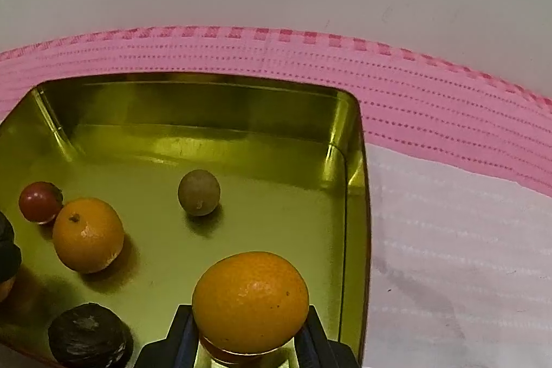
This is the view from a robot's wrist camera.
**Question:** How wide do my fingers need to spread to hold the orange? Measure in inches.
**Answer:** 1.5 inches

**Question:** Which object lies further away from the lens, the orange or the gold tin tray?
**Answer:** the gold tin tray

